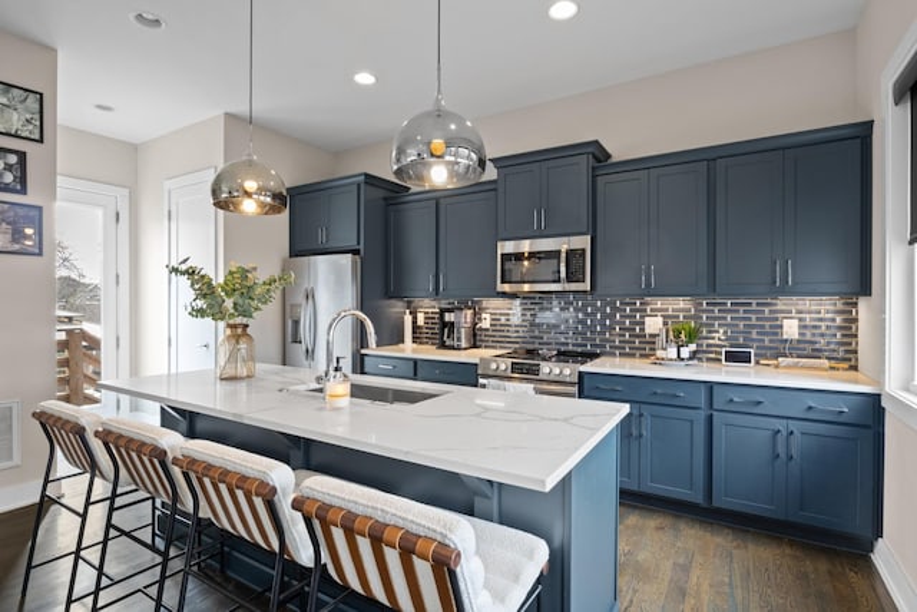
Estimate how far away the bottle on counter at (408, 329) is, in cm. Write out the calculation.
Edges: (408, 309), (408, 347)
Real size ~ 38.1 cm
Size in the image = 347 - 309 = 38 px
Focal length ~ 470 px
Distance = focal length * real size / size in the image = 470 * 38.1 / 38 = 471.2 cm
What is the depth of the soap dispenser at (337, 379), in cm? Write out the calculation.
Edges: (339, 357), (336, 407)
Real size ~ 20.9 cm
Size in the image = sqrt((339 - 336)**2 + (407 - 357)**2) = 50 px
Distance = focal length * real size / size in the image = 470 * 20.9 / 50 = 196.5 cm
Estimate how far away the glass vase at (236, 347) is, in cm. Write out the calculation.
Edges: (236, 322), (236, 379)
Real size ~ 31.0 cm
Size in the image = 379 - 322 = 57 px
Distance = focal length * real size / size in the image = 470 * 31.0 / 57 = 255.6 cm
